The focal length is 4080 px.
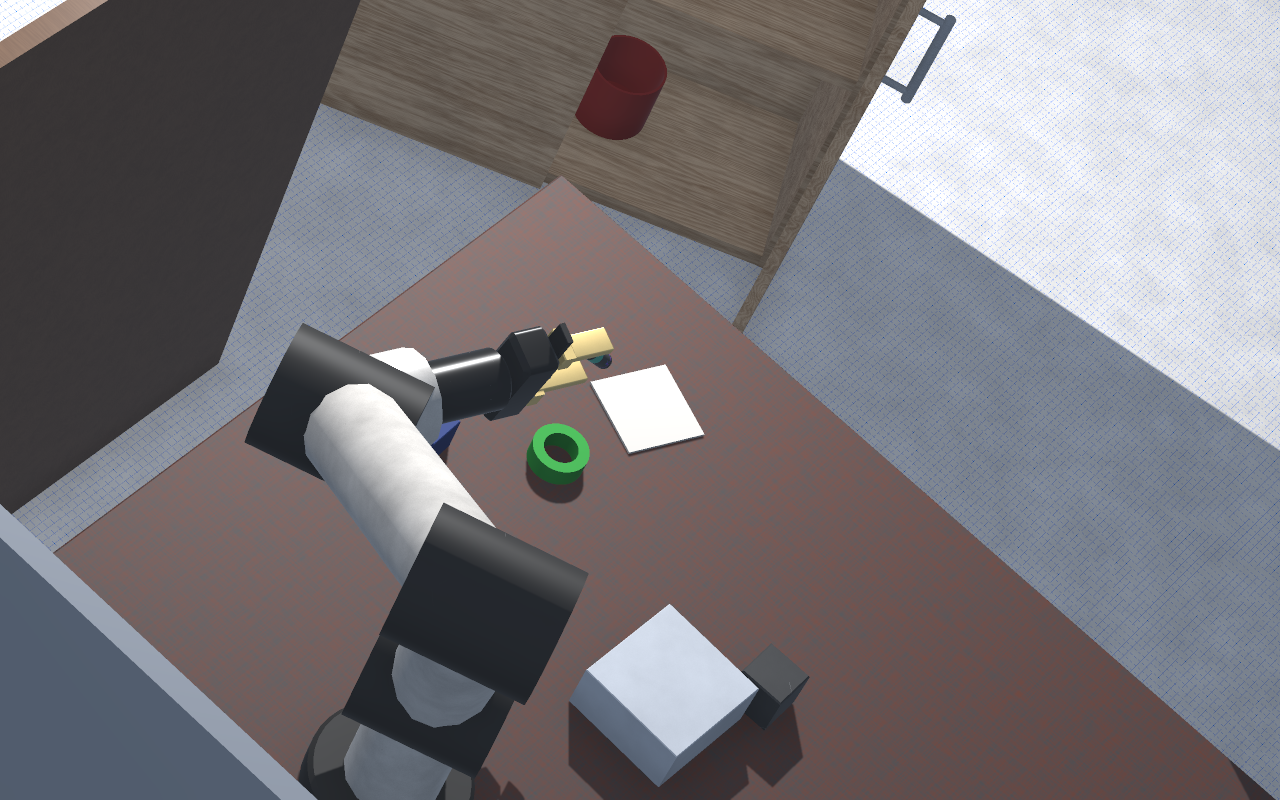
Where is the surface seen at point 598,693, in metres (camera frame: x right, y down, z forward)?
(-0.035, 0.245, 3.411)

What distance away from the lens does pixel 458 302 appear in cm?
366.3

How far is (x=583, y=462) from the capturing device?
3575mm

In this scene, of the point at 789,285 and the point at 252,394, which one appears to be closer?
the point at 252,394

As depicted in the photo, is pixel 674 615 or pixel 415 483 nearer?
pixel 415 483

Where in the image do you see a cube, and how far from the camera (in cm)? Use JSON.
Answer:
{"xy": [773, 685], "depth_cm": 346.5}

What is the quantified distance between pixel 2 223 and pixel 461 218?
3.472 feet

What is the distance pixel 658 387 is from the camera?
3.67 m

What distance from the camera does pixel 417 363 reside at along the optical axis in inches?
127.43

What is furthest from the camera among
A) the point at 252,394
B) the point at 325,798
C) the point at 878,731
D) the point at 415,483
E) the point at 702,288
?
the point at 702,288

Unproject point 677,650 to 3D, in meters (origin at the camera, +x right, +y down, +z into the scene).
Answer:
(0.032, 0.211, 3.447)

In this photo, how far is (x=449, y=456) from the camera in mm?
3557

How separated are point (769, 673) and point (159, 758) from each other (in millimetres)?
752

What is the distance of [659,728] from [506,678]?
0.51 m

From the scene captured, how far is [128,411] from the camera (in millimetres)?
4180

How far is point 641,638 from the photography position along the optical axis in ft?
11.29

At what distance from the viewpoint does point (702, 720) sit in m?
3.41

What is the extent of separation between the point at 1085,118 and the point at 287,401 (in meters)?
1.97
